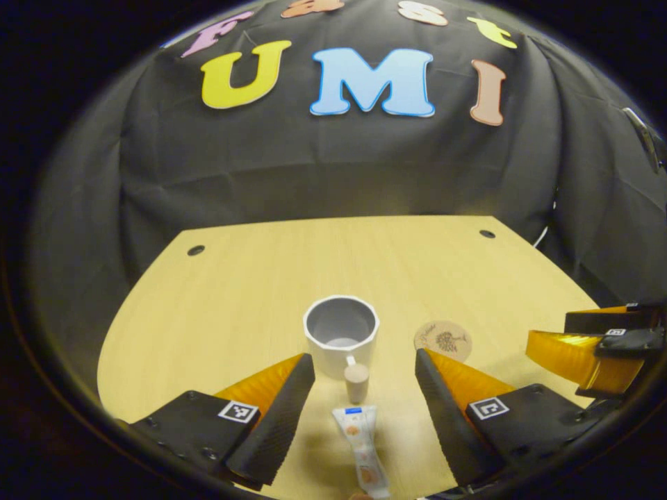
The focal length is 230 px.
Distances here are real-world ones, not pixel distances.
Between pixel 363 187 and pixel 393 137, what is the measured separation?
0.524ft

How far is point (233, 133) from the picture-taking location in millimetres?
419

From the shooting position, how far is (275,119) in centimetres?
40.5

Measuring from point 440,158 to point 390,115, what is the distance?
17.3 centimetres

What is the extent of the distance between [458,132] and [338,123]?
291 mm

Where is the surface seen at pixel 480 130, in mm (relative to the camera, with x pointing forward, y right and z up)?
(388, 352, 349)

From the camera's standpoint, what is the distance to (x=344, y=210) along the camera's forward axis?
1.815 feet

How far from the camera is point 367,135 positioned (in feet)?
1.411

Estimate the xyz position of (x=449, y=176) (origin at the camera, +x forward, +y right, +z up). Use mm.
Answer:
(481, 287, 217)

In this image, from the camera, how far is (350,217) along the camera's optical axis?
56.6cm

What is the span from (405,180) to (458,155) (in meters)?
0.161

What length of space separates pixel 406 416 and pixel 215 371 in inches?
9.33

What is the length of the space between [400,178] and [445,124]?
0.200 meters

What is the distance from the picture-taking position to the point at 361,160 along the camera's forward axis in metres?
0.471

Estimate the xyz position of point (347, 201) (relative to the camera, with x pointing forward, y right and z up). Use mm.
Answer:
(539, 33, 136)

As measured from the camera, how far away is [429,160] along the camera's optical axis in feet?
1.519

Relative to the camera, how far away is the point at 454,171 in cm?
47.0

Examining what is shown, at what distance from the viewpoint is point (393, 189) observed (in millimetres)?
518
